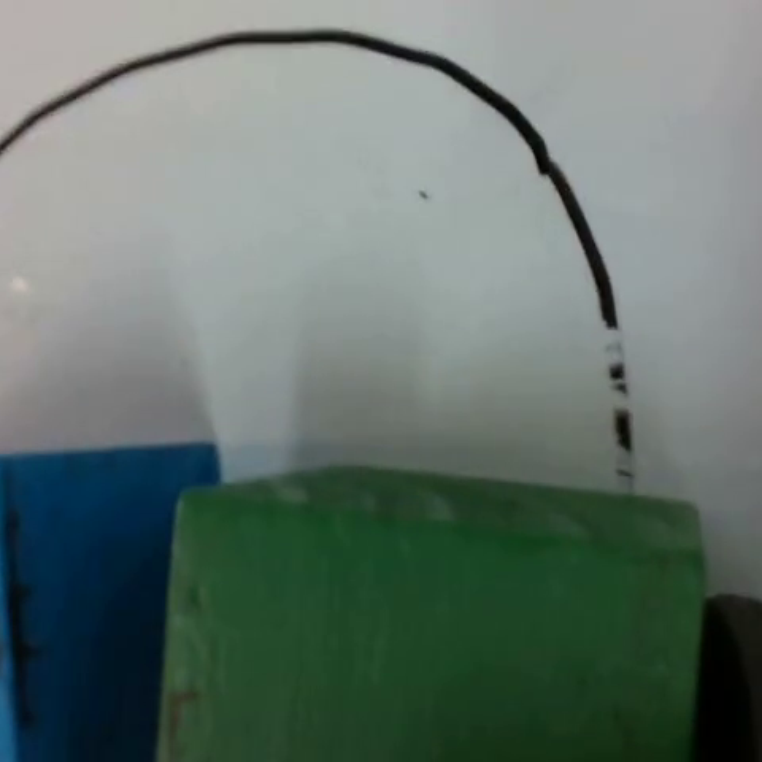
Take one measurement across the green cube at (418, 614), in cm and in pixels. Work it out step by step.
Actual span: about 5.0 cm
Opposite edges: (167, 614), (702, 614)
Span in pixels = 702 - 167 = 535 px
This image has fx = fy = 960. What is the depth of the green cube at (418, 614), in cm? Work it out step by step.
Distance = focal length * actual span / span in pixels = 960 * 5.0 / 535 = 9.0 cm
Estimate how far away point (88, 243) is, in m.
0.151
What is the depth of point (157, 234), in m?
0.148
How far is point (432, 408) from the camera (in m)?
0.136
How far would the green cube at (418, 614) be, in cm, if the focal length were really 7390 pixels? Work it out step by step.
Distance = focal length * actual span / span in pixels = 7390 * 5.0 / 535 = 69.1 cm
